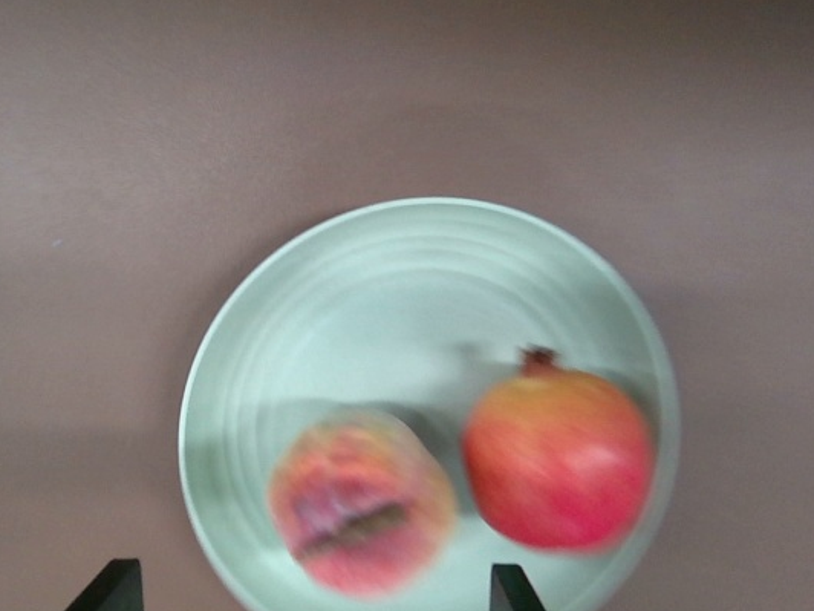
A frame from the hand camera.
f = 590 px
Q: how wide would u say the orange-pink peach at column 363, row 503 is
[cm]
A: 6.9 cm.
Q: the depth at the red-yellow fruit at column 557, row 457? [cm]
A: 22.4 cm.
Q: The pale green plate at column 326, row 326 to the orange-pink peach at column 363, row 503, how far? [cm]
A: 8.7 cm.
